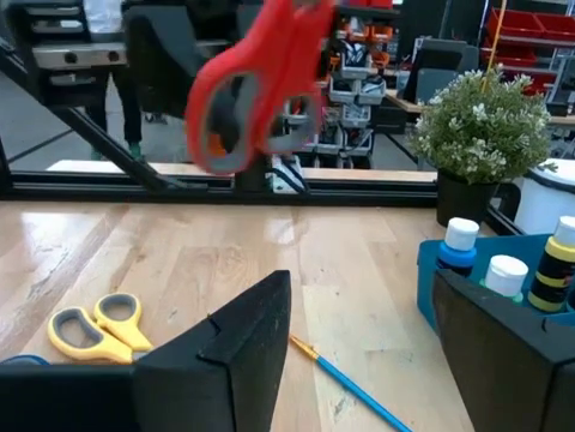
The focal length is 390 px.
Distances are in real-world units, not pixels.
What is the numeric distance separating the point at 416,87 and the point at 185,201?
1.862 meters

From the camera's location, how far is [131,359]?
0.318 m

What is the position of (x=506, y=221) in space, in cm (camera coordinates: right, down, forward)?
(32.4, 0.8, 54.6)

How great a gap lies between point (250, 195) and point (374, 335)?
319 millimetres

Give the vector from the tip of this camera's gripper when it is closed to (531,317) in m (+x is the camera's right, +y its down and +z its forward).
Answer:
(0.026, 0.000, -0.037)

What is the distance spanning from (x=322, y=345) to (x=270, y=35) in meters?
0.266

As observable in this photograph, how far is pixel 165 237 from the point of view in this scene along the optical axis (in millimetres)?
509

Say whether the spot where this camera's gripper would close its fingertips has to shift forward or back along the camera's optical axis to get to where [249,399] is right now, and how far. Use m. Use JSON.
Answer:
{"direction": "back", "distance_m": 0.038}

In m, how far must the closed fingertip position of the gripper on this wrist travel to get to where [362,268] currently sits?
0.359

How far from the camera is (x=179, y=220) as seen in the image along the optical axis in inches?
21.75

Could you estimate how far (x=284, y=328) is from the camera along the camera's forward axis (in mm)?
94

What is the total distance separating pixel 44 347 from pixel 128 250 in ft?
0.516

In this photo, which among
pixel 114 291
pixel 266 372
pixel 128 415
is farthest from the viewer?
pixel 114 291

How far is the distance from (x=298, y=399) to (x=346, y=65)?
1999 mm

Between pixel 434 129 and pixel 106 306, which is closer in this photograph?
pixel 106 306

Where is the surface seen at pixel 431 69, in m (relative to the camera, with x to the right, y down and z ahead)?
(0.808, -0.821, 2.108)

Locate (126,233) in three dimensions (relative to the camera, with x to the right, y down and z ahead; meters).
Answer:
(-0.204, 0.022, 0.515)

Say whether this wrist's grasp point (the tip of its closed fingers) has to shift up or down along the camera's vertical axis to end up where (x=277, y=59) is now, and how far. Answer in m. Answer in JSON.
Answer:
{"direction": "up", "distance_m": 0.084}

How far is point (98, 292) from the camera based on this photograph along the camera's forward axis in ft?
1.323

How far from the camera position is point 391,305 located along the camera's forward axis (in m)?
0.394

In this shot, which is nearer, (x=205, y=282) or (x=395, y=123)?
(x=205, y=282)

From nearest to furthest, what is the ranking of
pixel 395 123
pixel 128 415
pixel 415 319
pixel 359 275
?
pixel 128 415
pixel 415 319
pixel 359 275
pixel 395 123

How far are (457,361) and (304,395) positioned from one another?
0.232 metres

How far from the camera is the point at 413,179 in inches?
28.09

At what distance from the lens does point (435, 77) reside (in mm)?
2110

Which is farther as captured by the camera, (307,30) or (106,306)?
(106,306)

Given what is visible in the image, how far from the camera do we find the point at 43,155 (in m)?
3.106
